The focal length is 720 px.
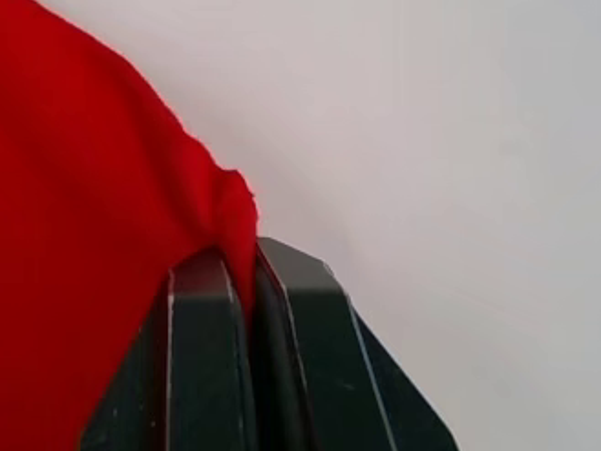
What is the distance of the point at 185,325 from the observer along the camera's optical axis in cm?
6.9

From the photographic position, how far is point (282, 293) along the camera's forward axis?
7.3 centimetres

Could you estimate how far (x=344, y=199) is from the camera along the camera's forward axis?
0.419 ft

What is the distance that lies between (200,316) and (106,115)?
0.165 ft

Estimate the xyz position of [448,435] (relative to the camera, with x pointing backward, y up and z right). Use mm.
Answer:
(-65, -18, 12)

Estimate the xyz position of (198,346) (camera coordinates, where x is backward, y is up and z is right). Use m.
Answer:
(-0.067, -0.011, -0.010)

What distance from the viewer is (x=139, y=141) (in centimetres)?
10.7

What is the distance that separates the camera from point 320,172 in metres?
0.128

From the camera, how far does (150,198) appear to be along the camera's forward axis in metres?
0.102

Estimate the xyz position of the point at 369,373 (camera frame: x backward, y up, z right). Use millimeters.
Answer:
(-67, -13, 6)

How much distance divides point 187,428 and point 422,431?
0.066ft

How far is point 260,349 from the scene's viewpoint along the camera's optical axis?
2.94 inches

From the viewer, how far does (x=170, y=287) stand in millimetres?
75

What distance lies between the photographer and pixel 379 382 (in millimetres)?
67
